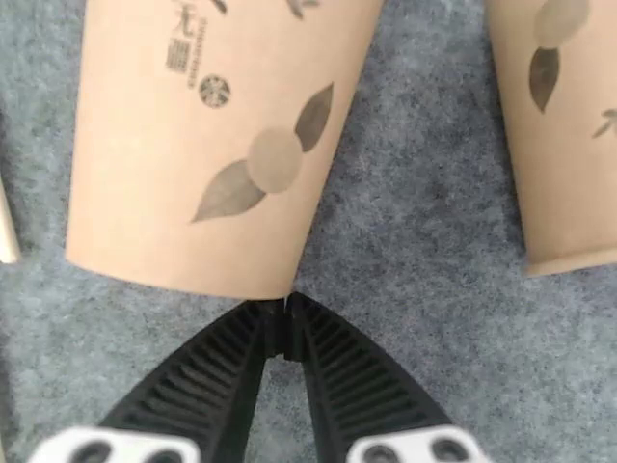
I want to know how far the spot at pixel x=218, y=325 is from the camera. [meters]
About 0.109 meters.
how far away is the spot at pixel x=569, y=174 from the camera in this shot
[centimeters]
About 10.1 centimeters.
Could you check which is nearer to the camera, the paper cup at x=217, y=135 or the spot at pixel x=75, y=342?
The paper cup at x=217, y=135.
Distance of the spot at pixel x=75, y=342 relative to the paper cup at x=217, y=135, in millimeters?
About 88 millimeters.
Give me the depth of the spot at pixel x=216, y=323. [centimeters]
About 11.0 centimeters.
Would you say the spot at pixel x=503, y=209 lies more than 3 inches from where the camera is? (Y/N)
Y.
